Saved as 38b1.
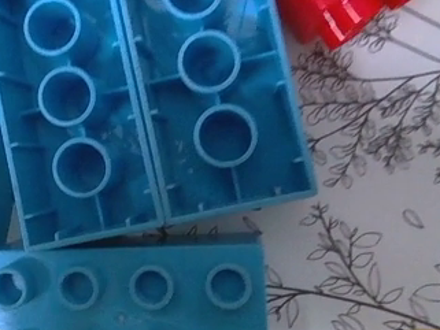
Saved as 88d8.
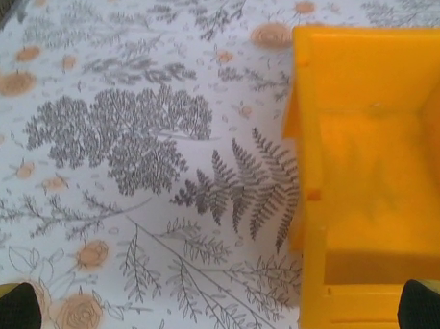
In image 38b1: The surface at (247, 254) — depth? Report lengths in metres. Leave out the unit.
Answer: 0.114
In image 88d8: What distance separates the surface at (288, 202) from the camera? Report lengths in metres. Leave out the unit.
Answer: 0.267
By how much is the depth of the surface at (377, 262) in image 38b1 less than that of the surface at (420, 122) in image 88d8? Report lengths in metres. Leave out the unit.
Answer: 0.164
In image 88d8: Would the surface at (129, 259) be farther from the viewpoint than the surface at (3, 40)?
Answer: No.
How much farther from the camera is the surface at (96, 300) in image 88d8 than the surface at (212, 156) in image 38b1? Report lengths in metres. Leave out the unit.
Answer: 0.118
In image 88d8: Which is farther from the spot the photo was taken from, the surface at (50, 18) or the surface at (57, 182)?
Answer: surface at (50, 18)
